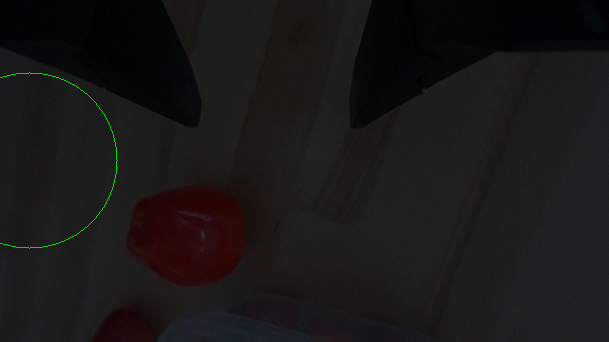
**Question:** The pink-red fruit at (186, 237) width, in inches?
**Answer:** approximately 2.4 inches

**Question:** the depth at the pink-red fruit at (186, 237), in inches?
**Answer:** approximately 6.1 inches

